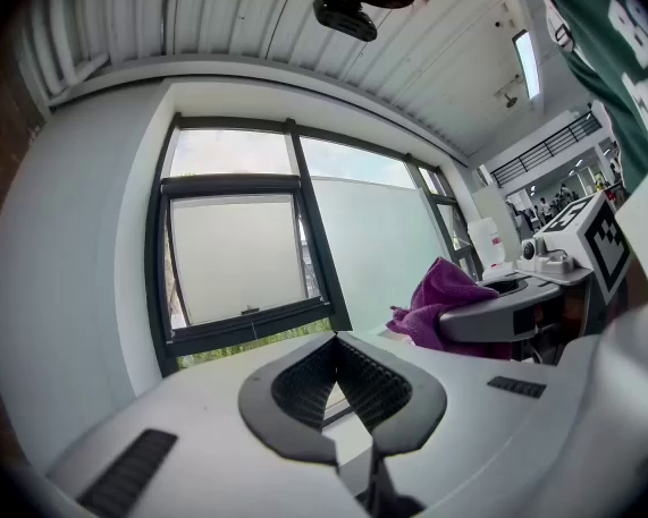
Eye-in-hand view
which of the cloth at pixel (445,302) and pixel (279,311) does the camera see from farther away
It's pixel (279,311).
